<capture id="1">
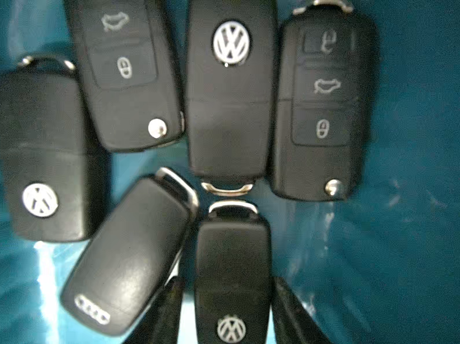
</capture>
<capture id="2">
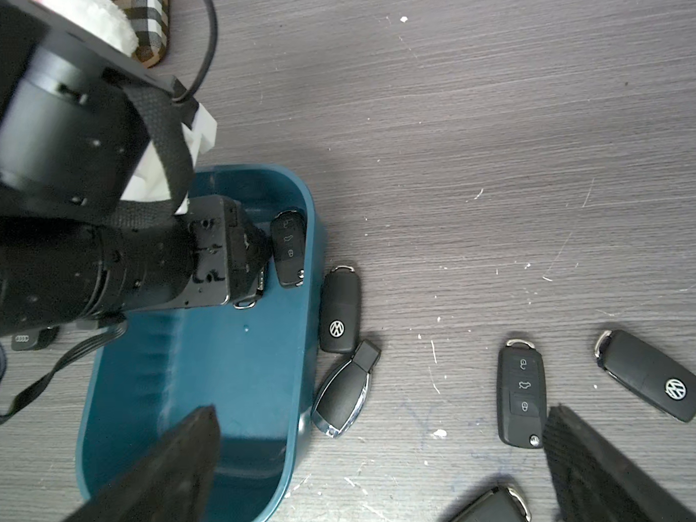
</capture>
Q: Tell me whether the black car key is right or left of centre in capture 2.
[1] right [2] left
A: [1]
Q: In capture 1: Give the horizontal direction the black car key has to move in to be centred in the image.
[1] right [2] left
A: [1]
